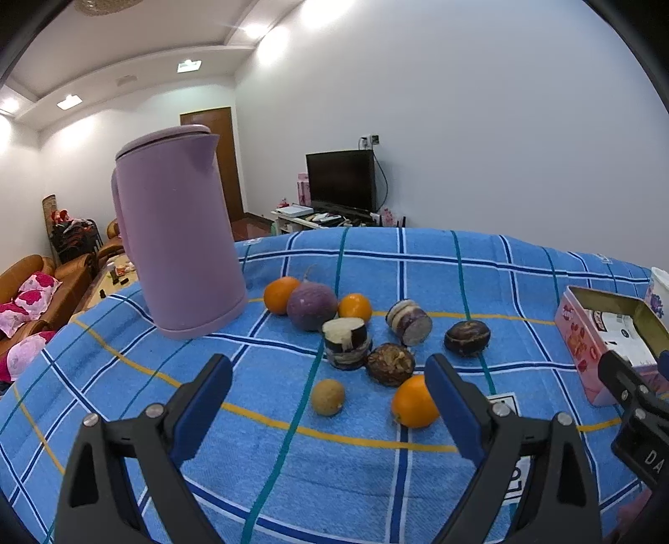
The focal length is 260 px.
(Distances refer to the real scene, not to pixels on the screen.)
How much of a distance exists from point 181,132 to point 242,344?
22.7 centimetres

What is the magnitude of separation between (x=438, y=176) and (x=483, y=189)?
0.299 m

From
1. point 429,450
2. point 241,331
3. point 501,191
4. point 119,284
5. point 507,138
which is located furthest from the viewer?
point 119,284

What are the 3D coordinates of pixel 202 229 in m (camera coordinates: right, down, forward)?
(-0.131, -0.060, 0.242)

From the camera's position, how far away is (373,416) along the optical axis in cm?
16.9

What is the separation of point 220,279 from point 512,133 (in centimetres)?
139.8

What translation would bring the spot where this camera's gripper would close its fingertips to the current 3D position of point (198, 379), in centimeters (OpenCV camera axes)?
(-4.9, 0.1, -4.5)

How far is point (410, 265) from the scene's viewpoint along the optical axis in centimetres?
31.2

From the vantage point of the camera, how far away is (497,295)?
0.890 ft

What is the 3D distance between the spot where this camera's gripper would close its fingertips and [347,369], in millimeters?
92

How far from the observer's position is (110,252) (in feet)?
7.501

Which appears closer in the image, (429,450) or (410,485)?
(410,485)

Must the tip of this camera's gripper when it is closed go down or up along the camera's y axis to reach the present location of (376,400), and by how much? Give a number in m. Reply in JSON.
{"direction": "down", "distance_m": 0.054}

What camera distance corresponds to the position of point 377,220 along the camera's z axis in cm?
157.9

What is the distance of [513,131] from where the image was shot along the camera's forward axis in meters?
0.833

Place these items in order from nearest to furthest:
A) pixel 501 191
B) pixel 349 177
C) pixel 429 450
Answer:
pixel 429 450
pixel 501 191
pixel 349 177

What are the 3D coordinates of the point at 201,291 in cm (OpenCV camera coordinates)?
(-13.8, 0.6, 25.7)

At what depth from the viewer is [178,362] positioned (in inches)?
8.85

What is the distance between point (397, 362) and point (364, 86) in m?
1.974

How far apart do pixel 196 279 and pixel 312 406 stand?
17.9cm

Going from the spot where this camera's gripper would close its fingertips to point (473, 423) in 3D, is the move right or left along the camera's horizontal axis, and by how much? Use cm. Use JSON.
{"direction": "right", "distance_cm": 4.7}

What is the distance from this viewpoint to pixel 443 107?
1082 millimetres

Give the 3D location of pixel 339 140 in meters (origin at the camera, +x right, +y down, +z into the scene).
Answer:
(0.103, -1.207, 1.874)

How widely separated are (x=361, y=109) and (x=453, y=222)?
3.555 ft

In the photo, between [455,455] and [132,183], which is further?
[132,183]

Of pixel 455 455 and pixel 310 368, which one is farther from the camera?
pixel 310 368

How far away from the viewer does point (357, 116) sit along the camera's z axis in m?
1.624
